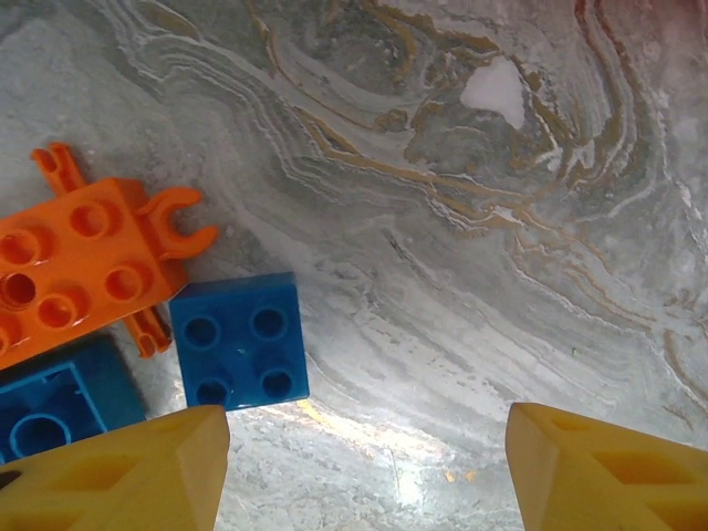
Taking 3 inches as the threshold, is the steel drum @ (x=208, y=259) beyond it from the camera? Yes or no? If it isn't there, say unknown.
unknown
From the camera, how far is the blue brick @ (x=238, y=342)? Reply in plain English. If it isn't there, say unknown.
The depth is 4.3 inches.
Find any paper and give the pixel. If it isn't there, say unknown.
unknown
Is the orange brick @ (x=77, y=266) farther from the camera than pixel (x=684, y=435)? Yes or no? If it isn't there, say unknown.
no
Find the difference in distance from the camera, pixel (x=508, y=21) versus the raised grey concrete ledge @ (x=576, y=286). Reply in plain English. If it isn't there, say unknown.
unknown
